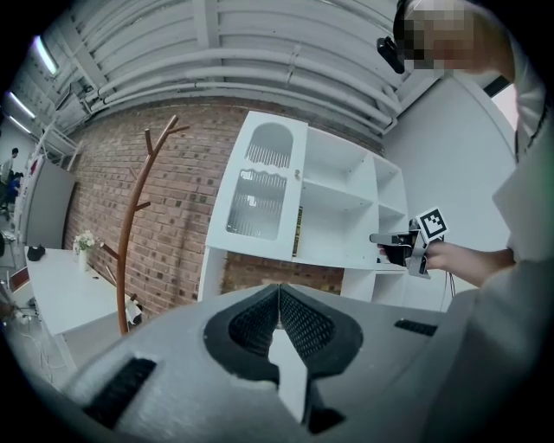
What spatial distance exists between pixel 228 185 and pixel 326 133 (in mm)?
563

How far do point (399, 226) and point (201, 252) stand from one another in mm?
1191

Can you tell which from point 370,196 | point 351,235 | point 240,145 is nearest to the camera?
point 240,145

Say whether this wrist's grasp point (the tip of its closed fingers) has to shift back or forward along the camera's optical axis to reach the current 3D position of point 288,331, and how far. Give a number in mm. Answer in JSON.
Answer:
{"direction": "back", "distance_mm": 21}

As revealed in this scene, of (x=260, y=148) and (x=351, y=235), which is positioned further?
(x=351, y=235)

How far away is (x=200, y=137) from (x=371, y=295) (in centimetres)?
144.4

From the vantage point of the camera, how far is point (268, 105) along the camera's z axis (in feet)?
3.159

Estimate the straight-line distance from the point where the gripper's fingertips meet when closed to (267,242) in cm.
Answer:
32.9

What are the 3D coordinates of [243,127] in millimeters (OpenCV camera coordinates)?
(-151, -420, 503)

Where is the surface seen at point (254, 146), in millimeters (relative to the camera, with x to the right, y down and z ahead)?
(-97, -312, 500)

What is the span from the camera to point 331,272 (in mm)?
784

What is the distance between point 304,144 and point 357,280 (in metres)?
0.710

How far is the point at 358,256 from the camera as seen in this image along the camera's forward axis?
59.2 centimetres

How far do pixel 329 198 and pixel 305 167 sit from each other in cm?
29.4

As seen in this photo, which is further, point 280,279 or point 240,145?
point 280,279

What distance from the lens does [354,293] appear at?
22.45 inches

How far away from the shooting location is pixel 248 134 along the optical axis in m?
0.500

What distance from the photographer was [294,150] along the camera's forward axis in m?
0.513

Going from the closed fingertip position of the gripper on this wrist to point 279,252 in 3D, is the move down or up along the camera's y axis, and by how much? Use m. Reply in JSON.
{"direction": "down", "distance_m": 0.052}

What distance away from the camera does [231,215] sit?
0.440m

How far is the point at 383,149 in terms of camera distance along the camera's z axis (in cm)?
111.7

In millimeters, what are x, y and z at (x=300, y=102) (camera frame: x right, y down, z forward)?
(230, -1171, 1016)

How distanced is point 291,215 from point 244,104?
1.188 metres

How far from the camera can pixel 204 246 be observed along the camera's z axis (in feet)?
2.291

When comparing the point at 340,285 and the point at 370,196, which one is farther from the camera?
the point at 340,285

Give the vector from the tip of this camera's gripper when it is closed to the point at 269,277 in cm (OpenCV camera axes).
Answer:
(-5.3, 27.4, 61.6)

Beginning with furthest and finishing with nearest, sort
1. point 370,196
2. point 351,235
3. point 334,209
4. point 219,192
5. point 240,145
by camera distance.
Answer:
point 334,209
point 351,235
point 370,196
point 240,145
point 219,192
